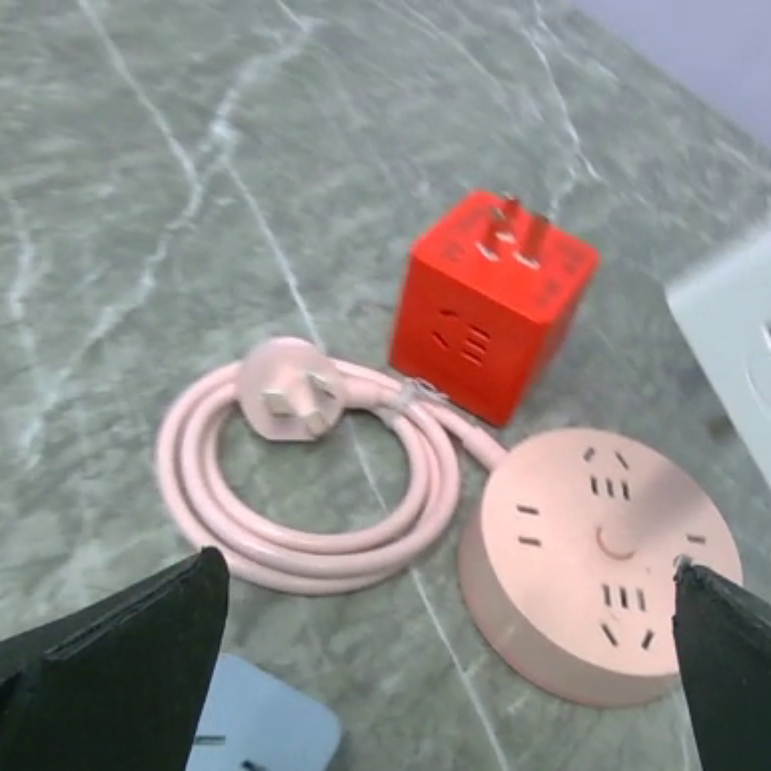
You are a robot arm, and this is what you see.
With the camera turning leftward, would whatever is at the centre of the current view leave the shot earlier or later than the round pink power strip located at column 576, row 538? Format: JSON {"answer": "later"}
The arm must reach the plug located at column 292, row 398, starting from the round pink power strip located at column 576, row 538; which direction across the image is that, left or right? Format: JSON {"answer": "left"}
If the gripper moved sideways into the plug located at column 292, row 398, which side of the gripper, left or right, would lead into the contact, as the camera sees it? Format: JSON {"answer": "left"}
